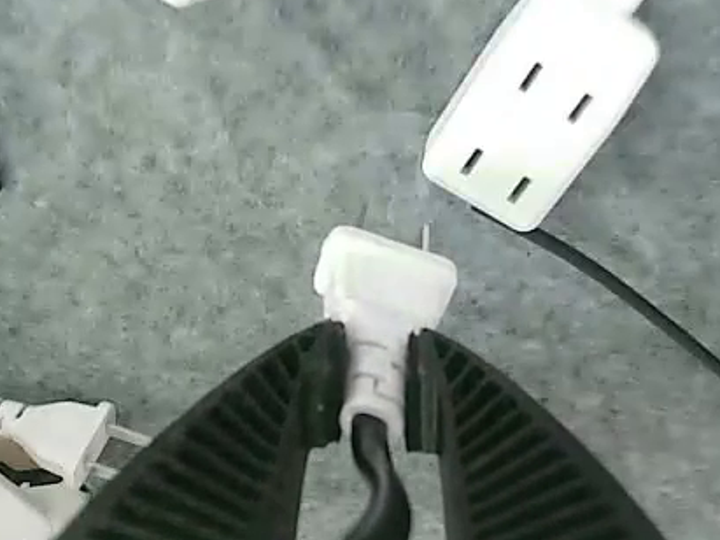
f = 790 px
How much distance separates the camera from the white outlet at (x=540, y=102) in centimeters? 16.4
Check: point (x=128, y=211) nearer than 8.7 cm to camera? Nope.
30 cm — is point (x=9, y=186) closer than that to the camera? Yep.
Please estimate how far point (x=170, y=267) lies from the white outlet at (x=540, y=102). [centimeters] 11.2
